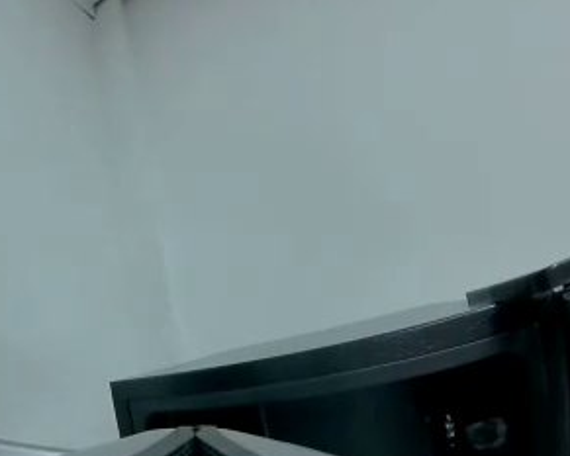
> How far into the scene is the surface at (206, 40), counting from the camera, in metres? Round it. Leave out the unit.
0.99
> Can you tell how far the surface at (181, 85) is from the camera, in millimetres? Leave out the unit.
934
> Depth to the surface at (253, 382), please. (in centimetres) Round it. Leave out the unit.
18
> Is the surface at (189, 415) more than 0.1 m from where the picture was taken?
Yes.
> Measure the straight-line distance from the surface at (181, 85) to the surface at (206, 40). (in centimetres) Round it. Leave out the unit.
21
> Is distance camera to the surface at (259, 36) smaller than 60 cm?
No.
